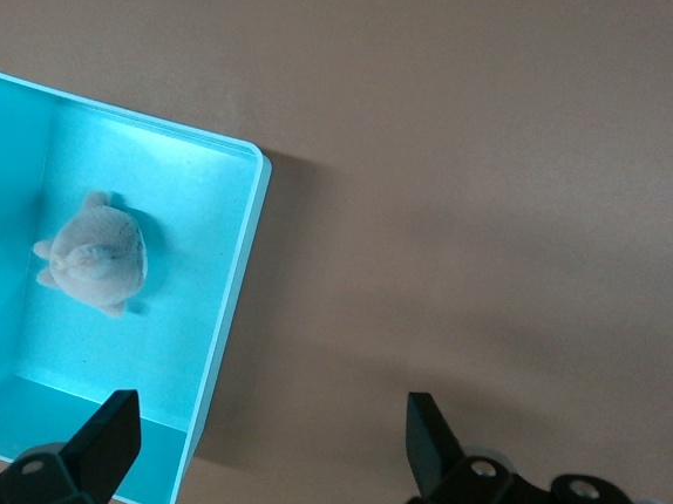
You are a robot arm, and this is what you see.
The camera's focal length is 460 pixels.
Edge to edge, the grey plush toy spans 3.2 inches.
Measured from the camera, the closer of the grey plush toy and the blue container is the grey plush toy.
Straight-line distance, the grey plush toy @ x=95, y=256 to the blue container @ x=22, y=359: 8.3 inches.
